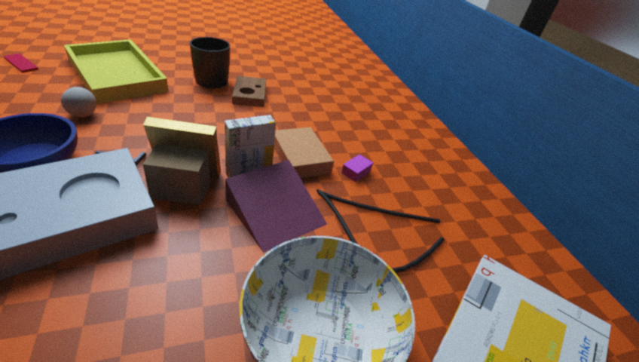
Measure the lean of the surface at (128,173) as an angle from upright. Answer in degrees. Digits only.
90

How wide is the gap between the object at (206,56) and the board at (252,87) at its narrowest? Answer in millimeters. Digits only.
15

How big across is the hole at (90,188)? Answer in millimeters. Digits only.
55

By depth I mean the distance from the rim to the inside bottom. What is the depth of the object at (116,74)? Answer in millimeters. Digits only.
18

